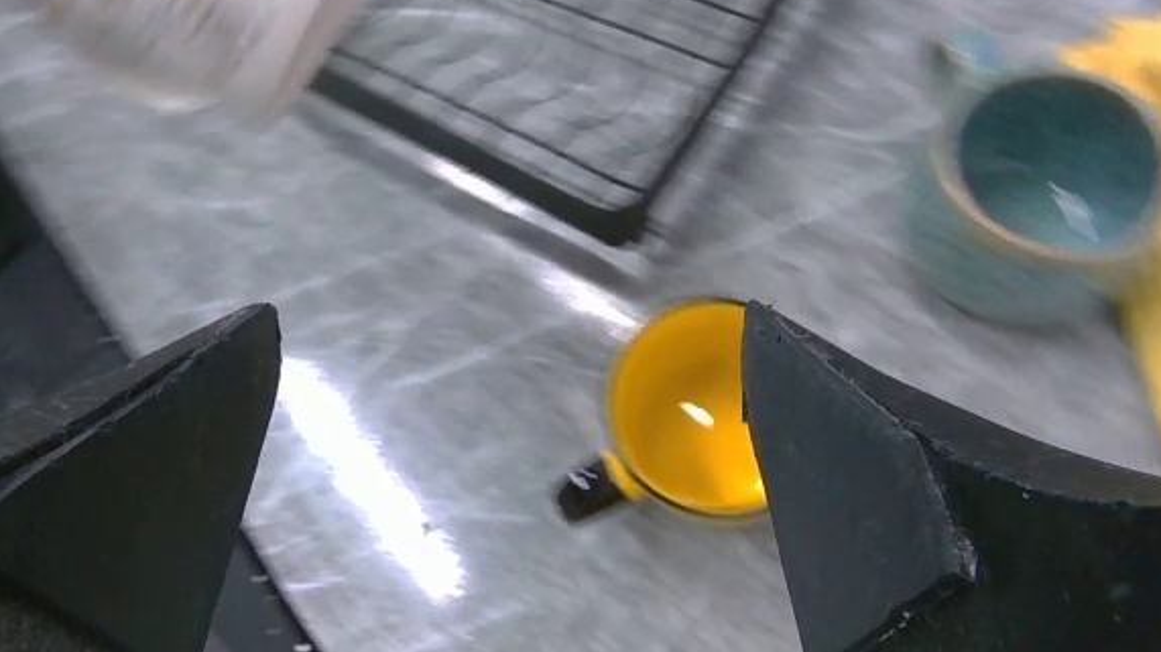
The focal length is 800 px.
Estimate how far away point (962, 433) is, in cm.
8.6
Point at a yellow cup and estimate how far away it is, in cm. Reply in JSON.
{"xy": [674, 397], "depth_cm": 39.4}
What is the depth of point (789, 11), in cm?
48.6
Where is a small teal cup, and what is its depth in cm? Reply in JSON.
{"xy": [1040, 179], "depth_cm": 39.0}
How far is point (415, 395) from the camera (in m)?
0.436
